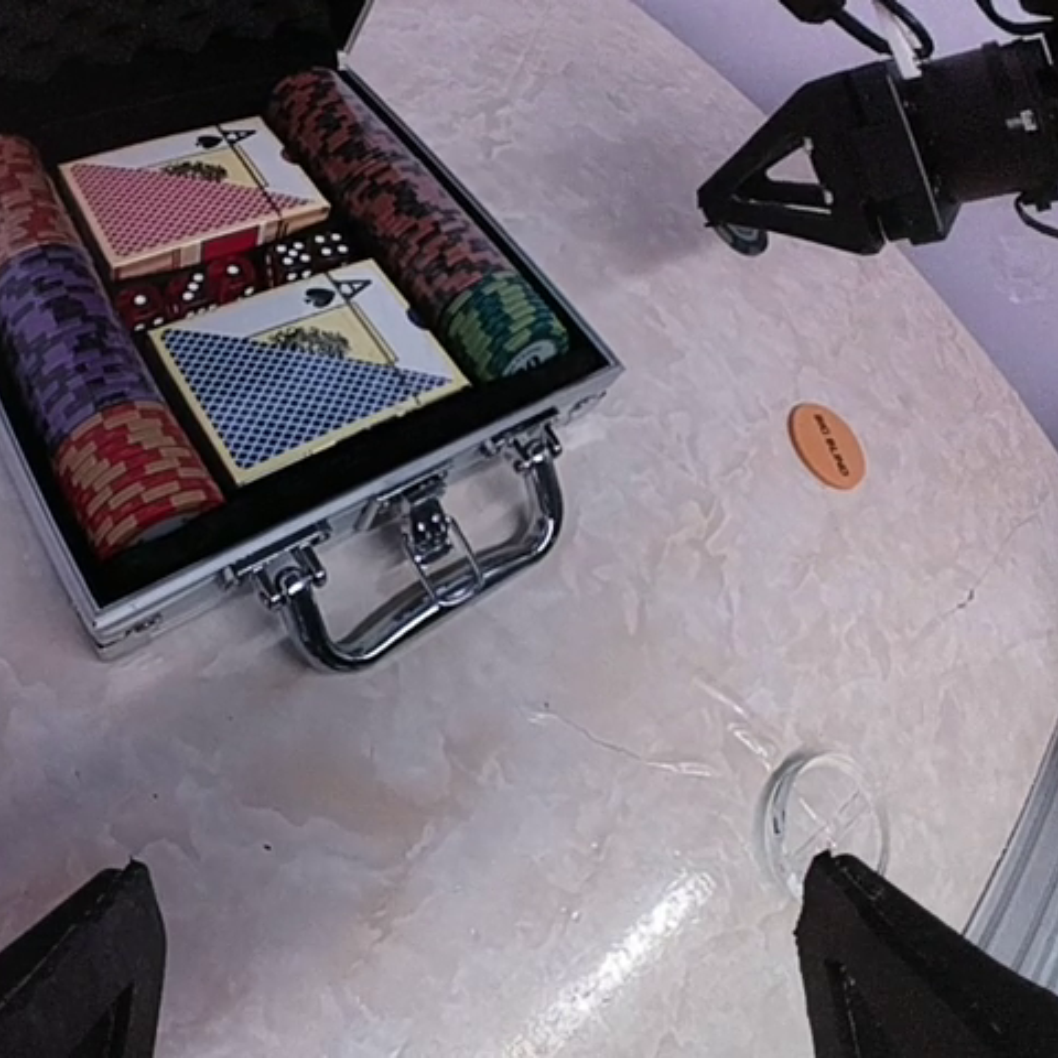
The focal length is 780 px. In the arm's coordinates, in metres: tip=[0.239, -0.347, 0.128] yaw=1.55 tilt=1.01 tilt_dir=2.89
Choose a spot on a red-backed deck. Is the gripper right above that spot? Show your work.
Red-backed deck: pixel (179, 203)
Spot straight below the gripper: (324, 921)
Gap right in the picture ≈ -0.079 m
Gap up in the picture ≈ 0.231 m
Picture right, in the arm's axes = (cos(yaw), sin(yaw)) = (cos(1.55), sin(1.55)) = (0.021, 1.000)
Picture up, in the arm's axes = (-sin(yaw), cos(yaw)) = (-1.000, 0.021)
Move = gap right * picture right + gap up * picture up = -0.079 * (0.021, 1.000) + 0.231 * (-1.000, 0.021) = (-0.233, -0.074) m
Goal = tip + move = (0.239, -0.347) + (-0.233, -0.074) = (0.006, -0.421) m
Distance to move = sqrt((-0.233)^2 + (-0.074)^2) = 0.244 m
Lined up (within 0.02 m)? 0.244 >= 0.02, so no
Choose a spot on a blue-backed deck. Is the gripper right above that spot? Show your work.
Blue-backed deck: pixel (300, 386)
Spot straight below the gripper: (324, 921)
Gap right in the picture ≈ -0.022 m
Gap up in the picture ≈ 0.156 m
Picture right, in the arm's axes = (cos(yaw), sin(yaw)) = (cos(1.55), sin(1.55)) = (0.021, 1.000)
Picture up, in the arm's axes = (-sin(yaw), cos(yaw)) = (-1.000, 0.021)
Move = gap right * picture right + gap up * picture up = -0.022 * (0.021, 1.000) + 0.156 * (-1.000, 0.021) = (-0.156, -0.019) m
Goal = tip + move = (0.239, -0.347) + (-0.156, -0.019) = (0.083, -0.366) m
Distance to move = sqrt((-0.156)^2 + (-0.019)^2) = 0.157 m
Lined up (within 0.02 m)? 0.157 >= 0.02, so no
